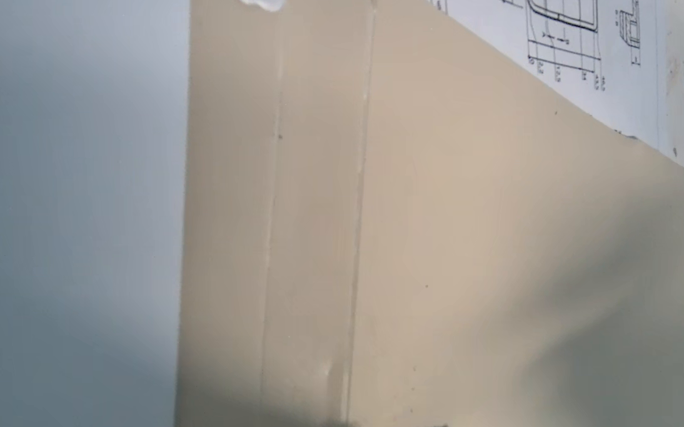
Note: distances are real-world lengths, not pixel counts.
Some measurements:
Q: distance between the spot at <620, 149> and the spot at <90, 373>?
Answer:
Approx. 19.7 centimetres.
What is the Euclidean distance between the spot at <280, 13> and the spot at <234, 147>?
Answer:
Approx. 2.8 centimetres.
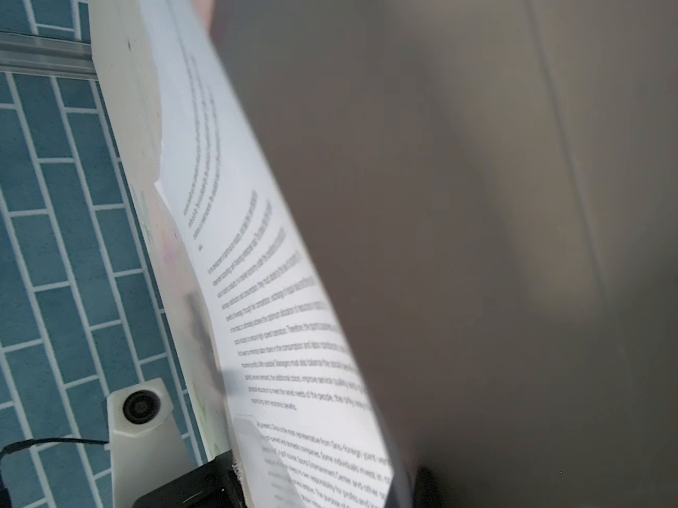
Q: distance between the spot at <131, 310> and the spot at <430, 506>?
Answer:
Approx. 60.6 centimetres.
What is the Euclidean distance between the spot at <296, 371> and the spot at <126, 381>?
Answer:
Approx. 53.7 centimetres.
